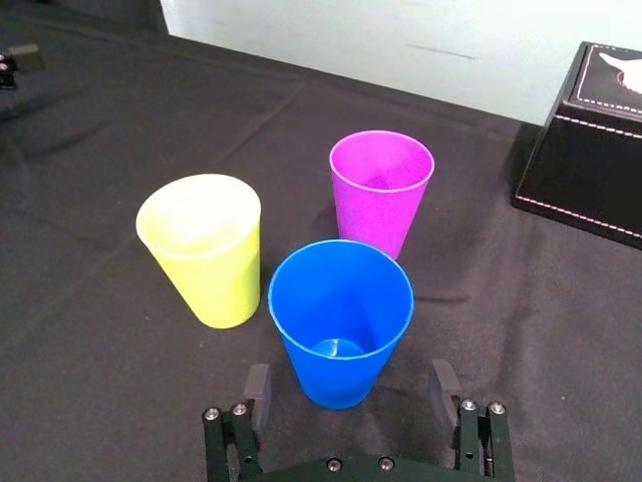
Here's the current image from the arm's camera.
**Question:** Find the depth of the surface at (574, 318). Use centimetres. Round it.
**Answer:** About 26 centimetres.

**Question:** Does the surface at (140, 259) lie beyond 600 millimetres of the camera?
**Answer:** No.

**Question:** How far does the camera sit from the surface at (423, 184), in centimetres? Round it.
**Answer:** I'd estimate 23 centimetres.

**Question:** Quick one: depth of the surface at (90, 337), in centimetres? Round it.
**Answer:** The depth is 25 centimetres.

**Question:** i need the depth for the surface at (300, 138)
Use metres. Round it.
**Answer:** Depth: 0.40 metres.

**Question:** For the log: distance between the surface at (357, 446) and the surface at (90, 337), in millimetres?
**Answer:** Straight line: 178 millimetres.

